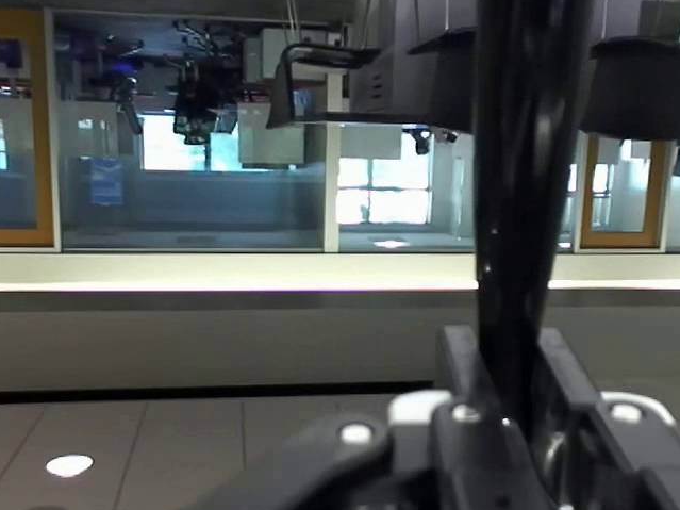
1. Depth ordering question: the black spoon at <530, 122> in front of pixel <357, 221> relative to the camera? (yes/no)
Yes
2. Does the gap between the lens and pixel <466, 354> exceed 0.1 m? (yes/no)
Yes
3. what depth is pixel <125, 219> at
6.37 m
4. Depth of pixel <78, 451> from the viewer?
4.04 m
